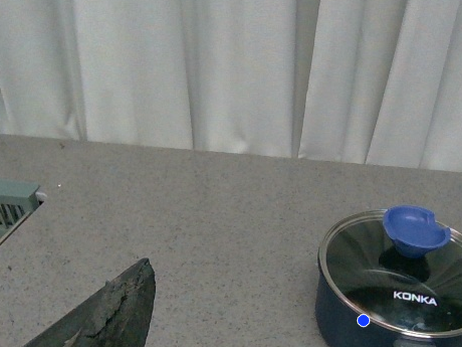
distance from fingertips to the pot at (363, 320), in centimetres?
About 25.2 cm straight-line.

